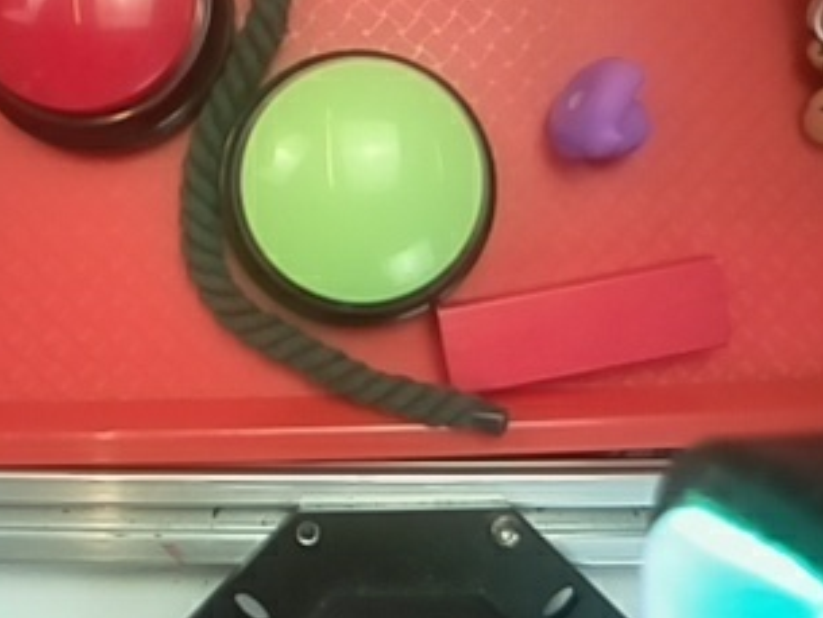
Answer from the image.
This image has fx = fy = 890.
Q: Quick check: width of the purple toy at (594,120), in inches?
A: It's about 1.1 in across.
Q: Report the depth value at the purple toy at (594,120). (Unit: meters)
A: Maybe 0.267 m.
